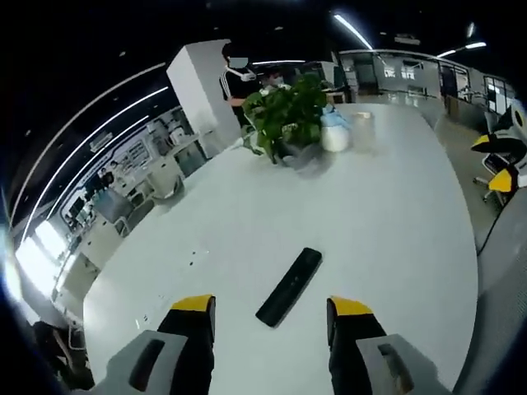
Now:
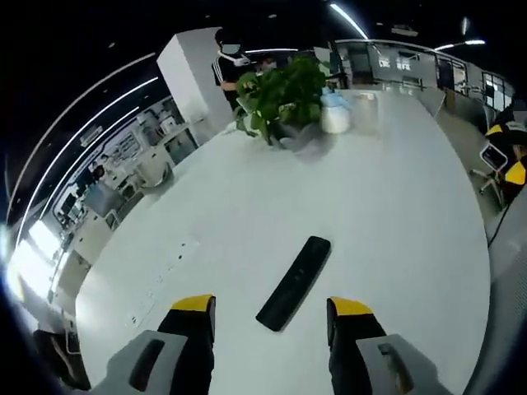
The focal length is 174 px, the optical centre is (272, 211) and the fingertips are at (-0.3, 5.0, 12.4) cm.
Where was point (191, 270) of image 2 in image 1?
[200, 275]
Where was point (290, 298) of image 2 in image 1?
[287, 297]
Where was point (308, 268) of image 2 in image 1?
[302, 275]
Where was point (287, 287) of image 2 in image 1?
[285, 288]
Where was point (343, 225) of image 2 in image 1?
[335, 238]
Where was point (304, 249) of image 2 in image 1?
[298, 259]
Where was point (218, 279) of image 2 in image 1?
[224, 284]
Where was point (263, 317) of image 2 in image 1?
[263, 314]
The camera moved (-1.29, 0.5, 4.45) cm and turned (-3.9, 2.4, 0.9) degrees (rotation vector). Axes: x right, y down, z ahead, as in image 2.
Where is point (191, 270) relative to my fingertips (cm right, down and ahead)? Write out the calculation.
Match in image 1: (200, 275)
Lens distortion: too large to triangulate
Estimated depth ≈ 30.5 cm
Right of the camera ≈ -16.1 cm
Down from the camera ≈ 11.8 cm
From the fingertips = (right, down, depth) - fingertips = (-16.1, 11.8, 30.5) - (-0.3, 5.0, 12.4) = (-15.8, 6.8, 18.1) cm
Between the fingers? no
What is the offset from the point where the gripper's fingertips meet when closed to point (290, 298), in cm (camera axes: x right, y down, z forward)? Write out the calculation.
Match in image 1: (287, 297)
Lens distortion: too large to triangulate
Estimated depth ≈ 21.2 cm
Right of the camera ≈ 2.4 cm
Down from the camera ≈ 11.7 cm
From the fingertips = (right, down, depth) - fingertips = (2.4, 11.7, 21.2) - (-0.3, 5.0, 12.4) = (2.7, 6.7, 8.8) cm
Between the fingers? no
